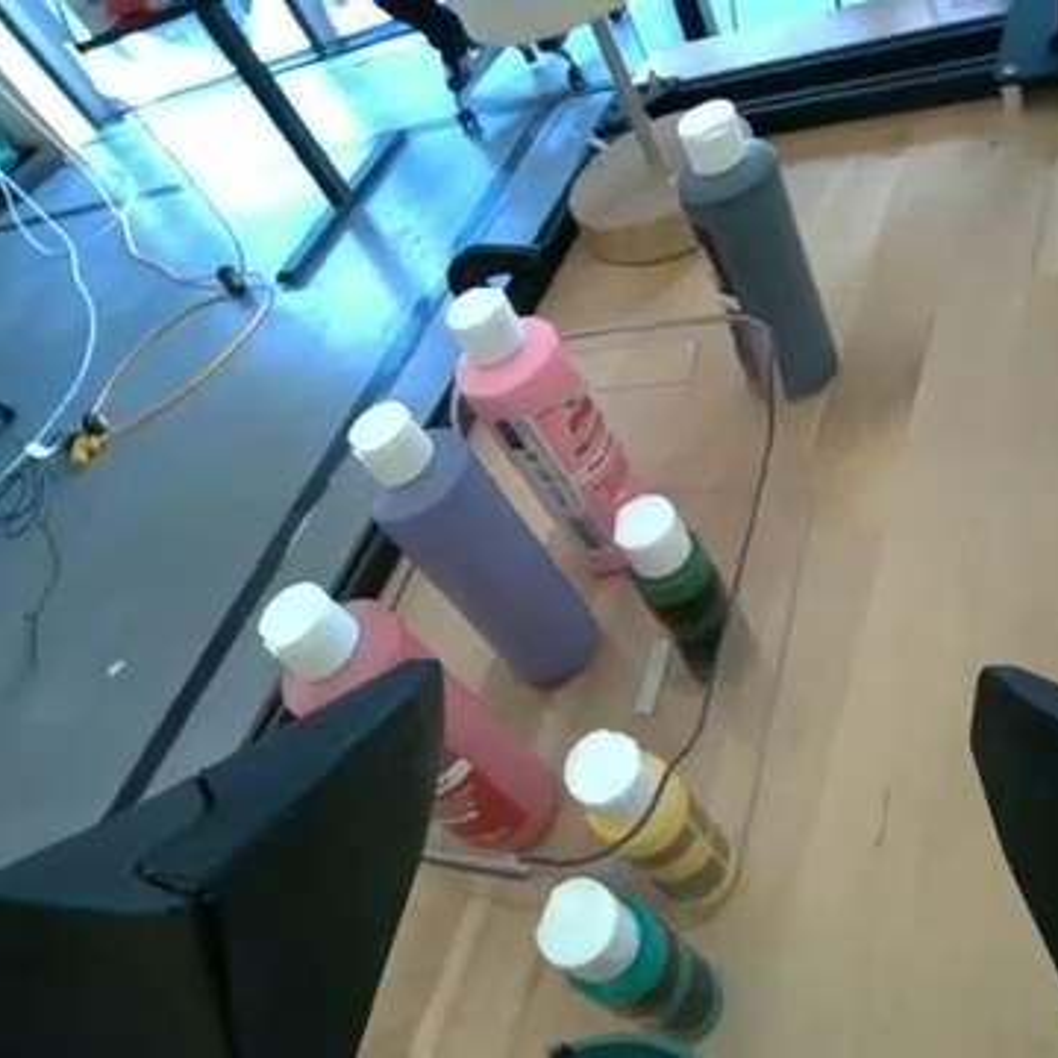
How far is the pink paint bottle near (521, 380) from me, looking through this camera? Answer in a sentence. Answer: Seen from the camera, the pink paint bottle near (521, 380) lies at a depth of 405 mm.
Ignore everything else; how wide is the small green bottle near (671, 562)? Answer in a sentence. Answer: The real-world width of the small green bottle near (671, 562) is close to 32 mm.
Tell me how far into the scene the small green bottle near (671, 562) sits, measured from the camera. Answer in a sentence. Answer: By my estimate, the small green bottle near (671, 562) is 376 mm from the camera.
